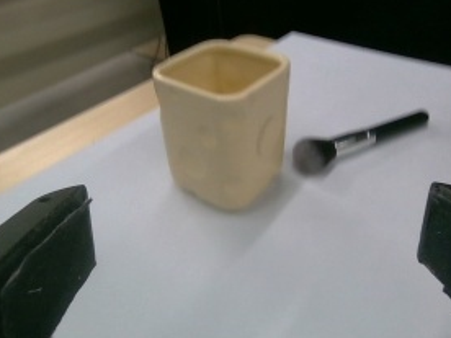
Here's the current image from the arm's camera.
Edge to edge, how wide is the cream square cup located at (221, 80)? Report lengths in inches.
Something like 3.8 in.

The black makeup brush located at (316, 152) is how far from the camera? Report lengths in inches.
Looks like 12.4 in.

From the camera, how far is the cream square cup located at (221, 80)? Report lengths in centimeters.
Approximately 31.2 cm.

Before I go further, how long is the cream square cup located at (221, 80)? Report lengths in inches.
About 5.3 in.

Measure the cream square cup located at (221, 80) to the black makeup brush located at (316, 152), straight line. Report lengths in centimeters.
approx 10.5 cm

